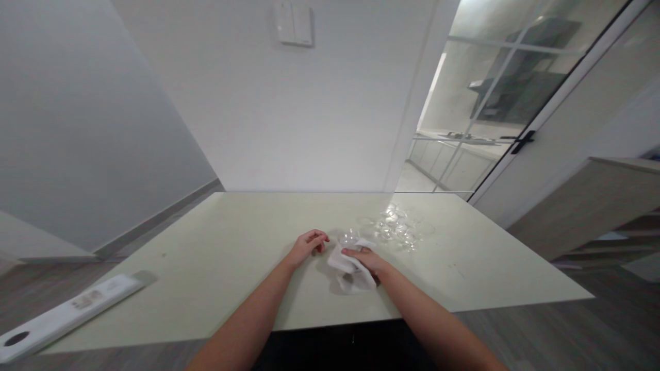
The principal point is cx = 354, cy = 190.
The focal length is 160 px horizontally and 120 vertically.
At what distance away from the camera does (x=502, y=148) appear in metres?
1.758

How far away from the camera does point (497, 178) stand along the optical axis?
1.121 m

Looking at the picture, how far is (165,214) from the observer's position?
5.805ft

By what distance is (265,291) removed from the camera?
13.63 inches

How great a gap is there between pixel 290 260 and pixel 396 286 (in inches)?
10.45

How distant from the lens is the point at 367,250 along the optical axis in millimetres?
425

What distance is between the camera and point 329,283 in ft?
1.324

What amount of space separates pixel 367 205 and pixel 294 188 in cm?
37.5

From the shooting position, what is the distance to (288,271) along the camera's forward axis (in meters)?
0.380

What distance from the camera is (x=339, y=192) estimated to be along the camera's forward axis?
81.8 cm

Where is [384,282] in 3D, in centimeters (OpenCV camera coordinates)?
(7.2, 29.7, 39.5)

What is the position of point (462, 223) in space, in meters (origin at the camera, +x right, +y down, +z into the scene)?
(0.453, 0.184, 0.678)

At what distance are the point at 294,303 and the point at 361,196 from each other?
1.766 feet

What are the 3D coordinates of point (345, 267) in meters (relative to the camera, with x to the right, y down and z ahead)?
(-0.022, 0.245, 0.388)

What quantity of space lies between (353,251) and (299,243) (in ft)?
0.474

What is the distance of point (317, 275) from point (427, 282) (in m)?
0.289

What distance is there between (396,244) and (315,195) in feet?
1.505

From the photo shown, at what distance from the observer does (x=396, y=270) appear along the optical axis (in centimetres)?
40.7
